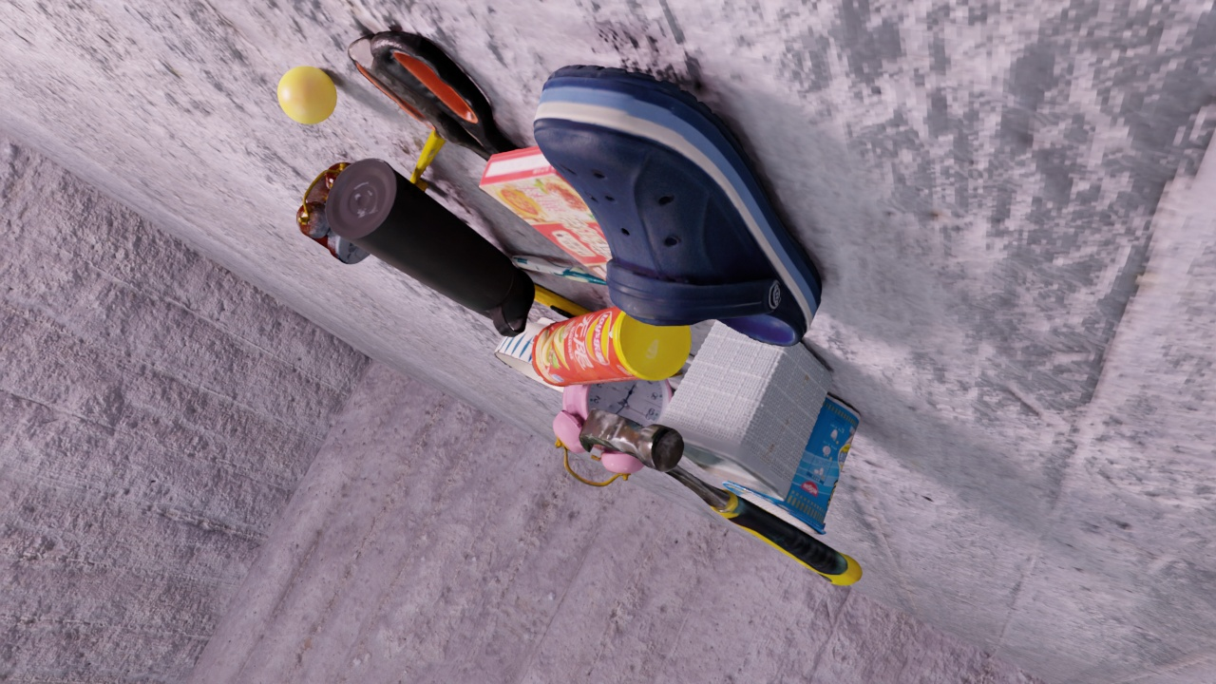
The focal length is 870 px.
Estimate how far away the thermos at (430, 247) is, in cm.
77.1
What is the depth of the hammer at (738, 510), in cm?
70.6
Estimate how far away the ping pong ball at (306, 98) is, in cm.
62.0
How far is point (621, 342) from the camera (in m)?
0.777
